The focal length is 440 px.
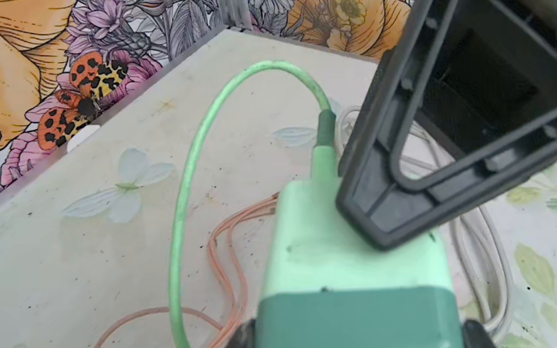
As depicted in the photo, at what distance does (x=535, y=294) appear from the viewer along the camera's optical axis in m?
0.39

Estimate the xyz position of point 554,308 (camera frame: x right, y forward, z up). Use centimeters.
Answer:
(24.6, 37.7, -11.3)

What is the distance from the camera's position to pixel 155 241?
508 mm

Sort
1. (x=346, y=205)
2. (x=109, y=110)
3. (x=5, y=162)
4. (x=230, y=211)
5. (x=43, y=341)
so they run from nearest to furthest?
(x=346, y=205)
(x=43, y=341)
(x=230, y=211)
(x=5, y=162)
(x=109, y=110)

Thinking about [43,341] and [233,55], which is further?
[233,55]

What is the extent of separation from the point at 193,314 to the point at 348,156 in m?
0.37

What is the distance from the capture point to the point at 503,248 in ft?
1.34

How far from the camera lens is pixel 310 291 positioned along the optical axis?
9.3cm

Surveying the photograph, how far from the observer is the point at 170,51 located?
2.544ft

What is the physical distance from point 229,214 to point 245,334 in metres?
0.42

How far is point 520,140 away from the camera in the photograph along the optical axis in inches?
3.65

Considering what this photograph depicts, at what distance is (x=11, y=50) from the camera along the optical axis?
57.1 centimetres

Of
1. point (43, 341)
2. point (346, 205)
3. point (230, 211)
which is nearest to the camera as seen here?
point (346, 205)

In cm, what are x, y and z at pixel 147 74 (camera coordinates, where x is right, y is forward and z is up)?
(-20.6, 75.2, 15.5)

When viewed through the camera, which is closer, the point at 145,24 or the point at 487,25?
the point at 487,25

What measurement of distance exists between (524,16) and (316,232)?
73mm

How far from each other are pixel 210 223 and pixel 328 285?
42.6cm

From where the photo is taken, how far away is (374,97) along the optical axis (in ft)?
0.33

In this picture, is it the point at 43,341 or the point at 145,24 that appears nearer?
the point at 43,341

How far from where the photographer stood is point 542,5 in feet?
0.32

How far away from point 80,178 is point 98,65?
172 millimetres

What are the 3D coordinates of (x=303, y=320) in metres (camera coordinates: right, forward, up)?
(0.006, 0.090, -0.026)

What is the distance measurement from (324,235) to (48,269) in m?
0.47
